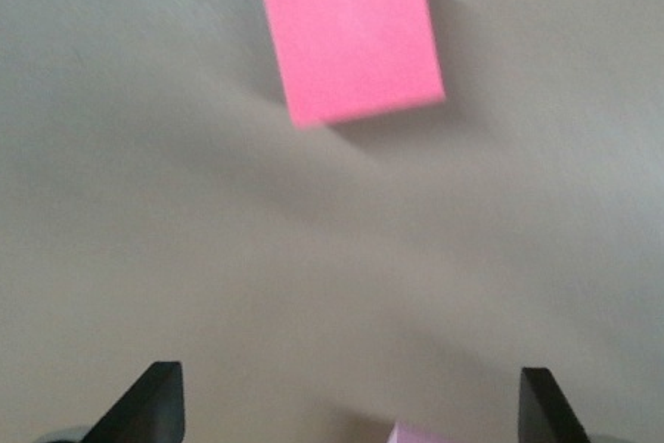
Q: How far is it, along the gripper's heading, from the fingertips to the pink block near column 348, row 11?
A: 2.3 in
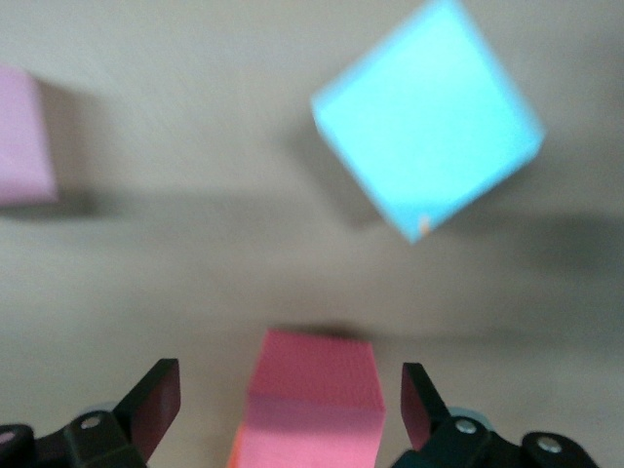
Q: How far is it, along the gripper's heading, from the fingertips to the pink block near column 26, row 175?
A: 0.9 in
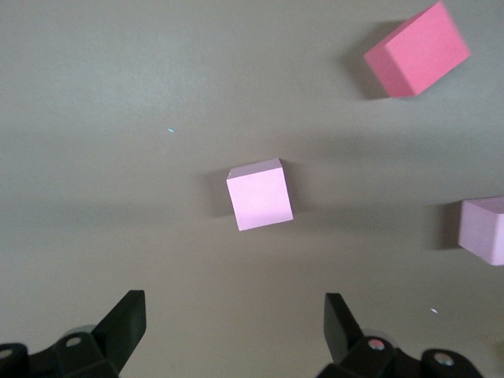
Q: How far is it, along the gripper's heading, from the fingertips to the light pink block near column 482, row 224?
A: 7.8 in
